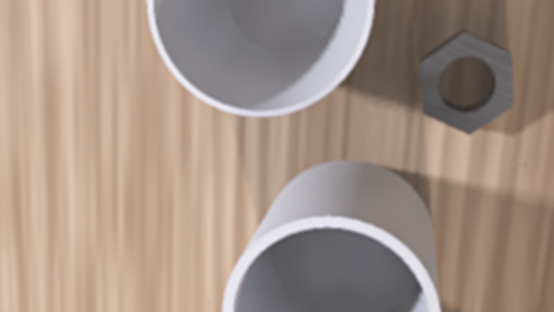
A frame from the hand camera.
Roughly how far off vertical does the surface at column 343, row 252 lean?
About 90°
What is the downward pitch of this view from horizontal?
About 76°
